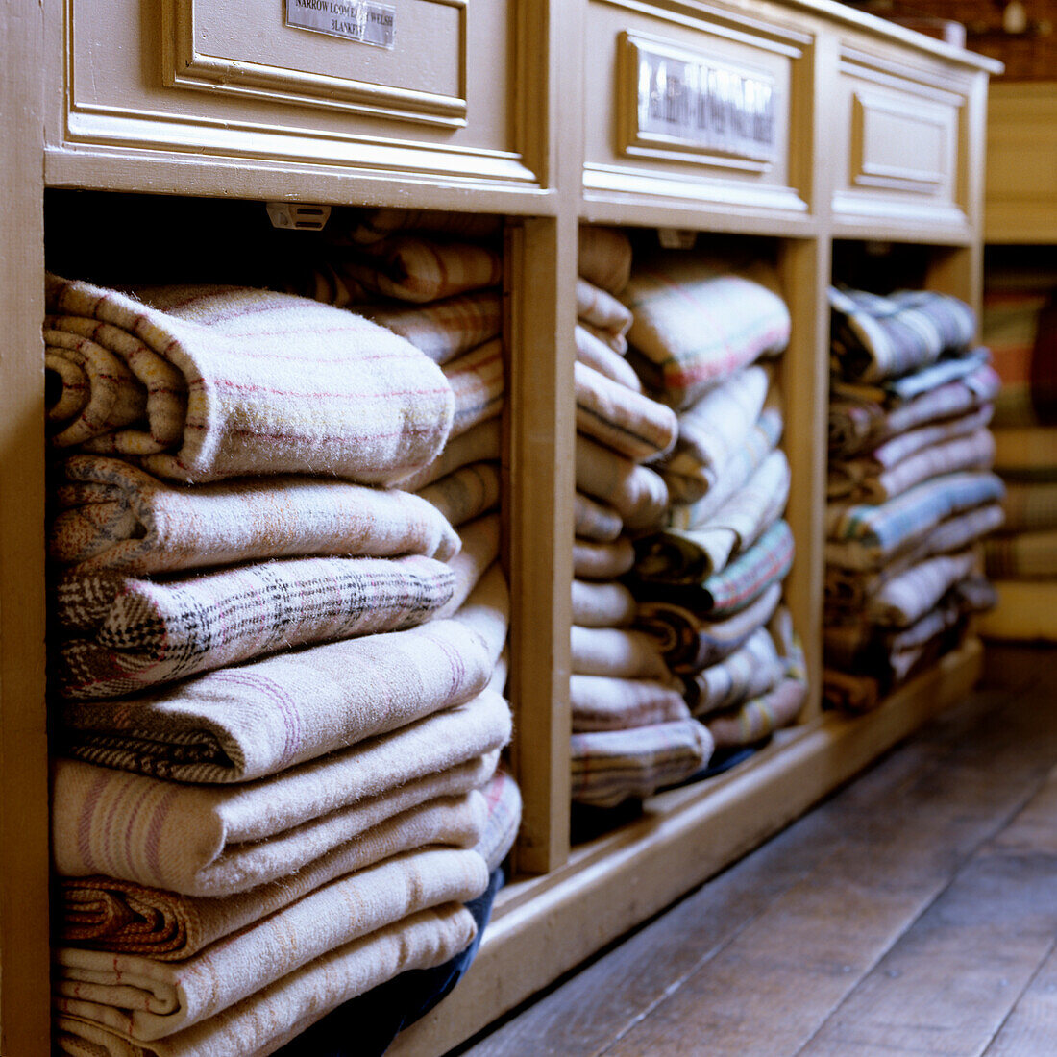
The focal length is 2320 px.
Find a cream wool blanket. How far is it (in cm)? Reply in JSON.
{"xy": [264, 807], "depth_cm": 202.9}
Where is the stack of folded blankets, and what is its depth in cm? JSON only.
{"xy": [608, 515], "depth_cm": 274.5}
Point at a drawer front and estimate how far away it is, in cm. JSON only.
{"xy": [899, 145], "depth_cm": 351.2}
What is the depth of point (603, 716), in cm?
272.7
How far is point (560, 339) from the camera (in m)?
2.574
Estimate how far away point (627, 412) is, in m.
2.690
